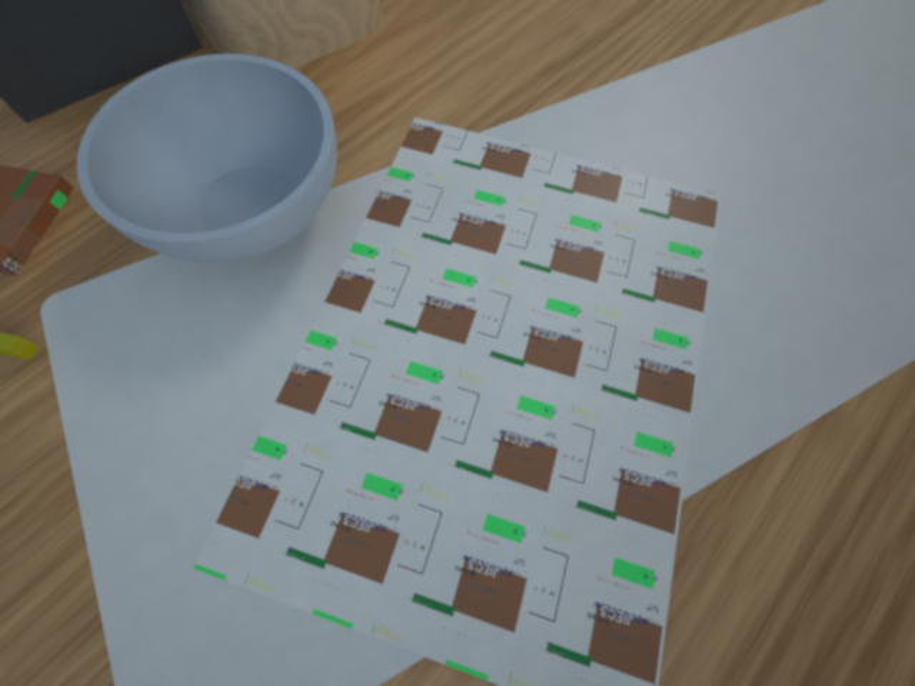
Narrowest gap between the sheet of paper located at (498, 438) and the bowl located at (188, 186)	3 cm
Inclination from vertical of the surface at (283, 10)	0°
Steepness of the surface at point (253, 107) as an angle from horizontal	61°
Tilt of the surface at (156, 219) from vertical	40°
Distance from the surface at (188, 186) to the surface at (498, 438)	24 cm
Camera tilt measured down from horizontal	67°
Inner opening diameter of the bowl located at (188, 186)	12 cm
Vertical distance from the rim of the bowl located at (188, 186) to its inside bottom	5 cm
